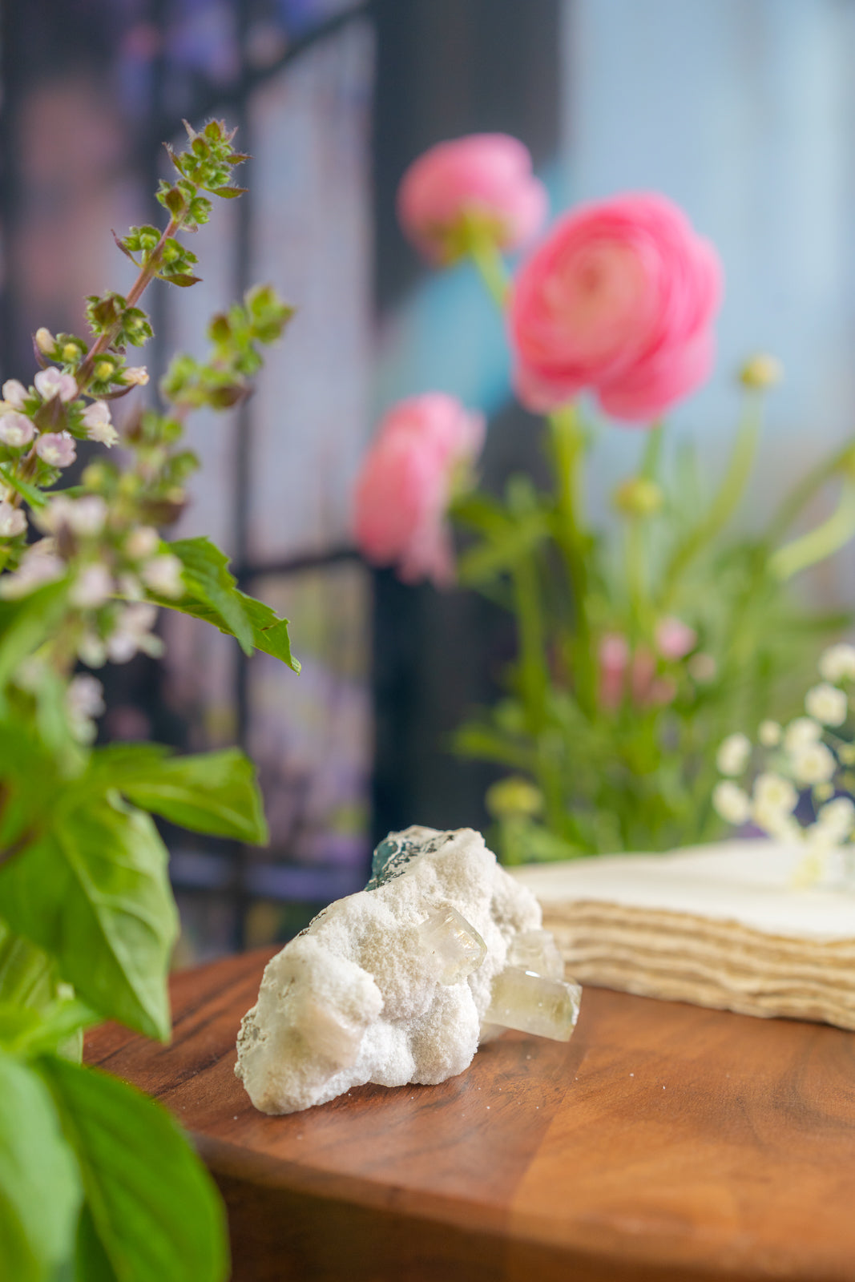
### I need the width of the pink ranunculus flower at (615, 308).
5.9 cm

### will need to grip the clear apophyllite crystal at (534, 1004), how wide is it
0.9 cm

